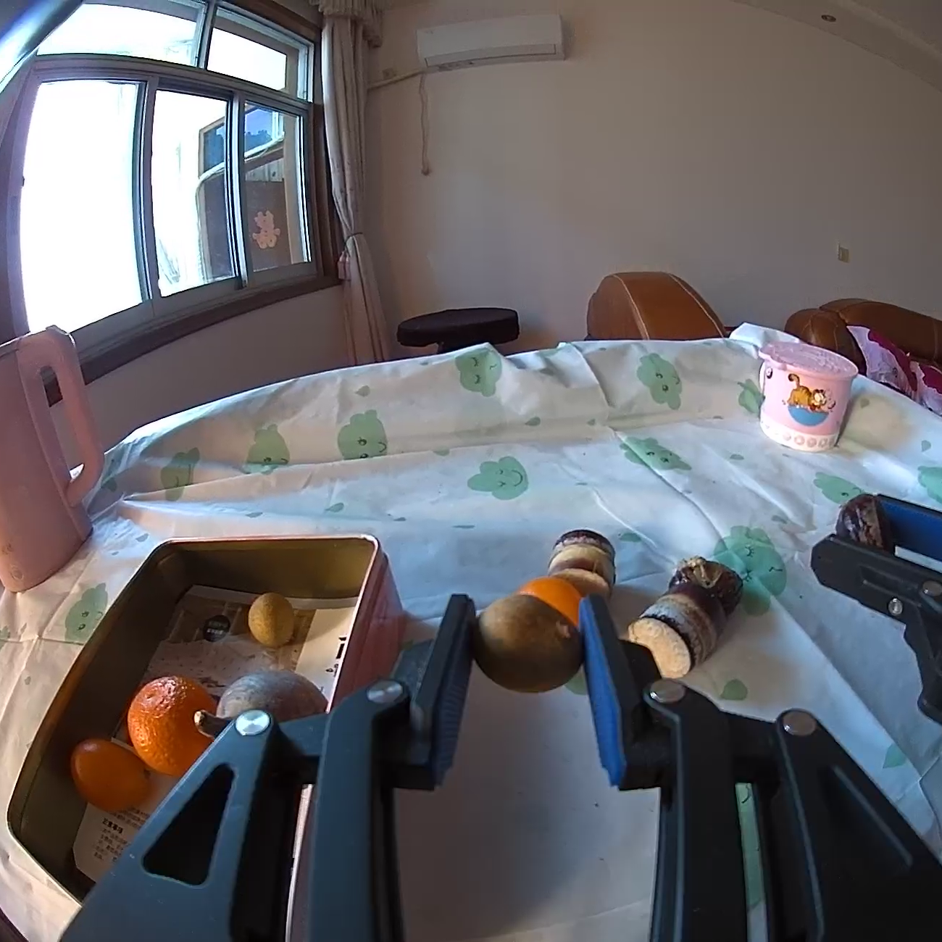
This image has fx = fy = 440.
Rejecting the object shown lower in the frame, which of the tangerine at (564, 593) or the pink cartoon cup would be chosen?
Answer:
The pink cartoon cup.
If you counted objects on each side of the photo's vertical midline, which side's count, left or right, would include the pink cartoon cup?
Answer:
Right.
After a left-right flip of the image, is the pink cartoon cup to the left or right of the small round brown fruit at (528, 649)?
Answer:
Left.
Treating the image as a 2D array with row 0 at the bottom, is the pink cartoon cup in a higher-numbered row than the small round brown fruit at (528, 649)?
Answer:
Yes.
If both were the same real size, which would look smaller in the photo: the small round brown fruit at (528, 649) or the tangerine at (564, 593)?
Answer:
The tangerine.
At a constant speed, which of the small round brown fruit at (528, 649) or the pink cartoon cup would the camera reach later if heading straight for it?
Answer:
The pink cartoon cup.
